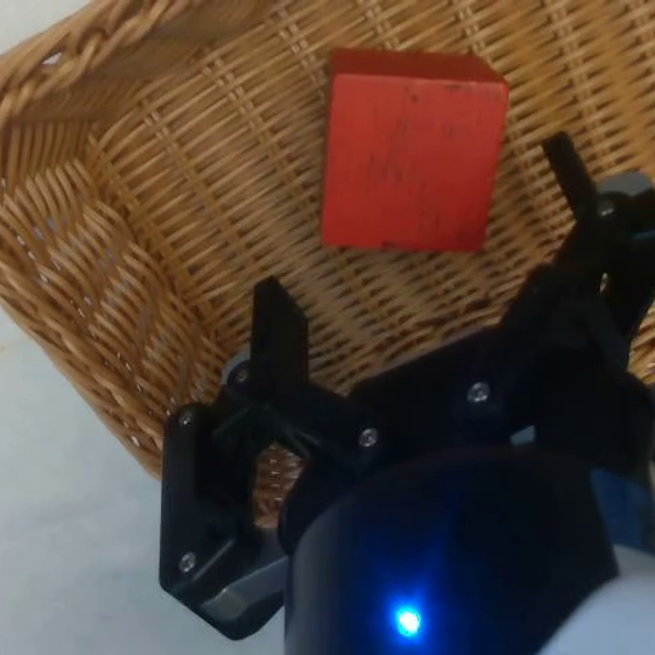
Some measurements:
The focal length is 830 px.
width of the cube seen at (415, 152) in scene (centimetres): 5.0
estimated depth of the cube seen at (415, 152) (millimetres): 244
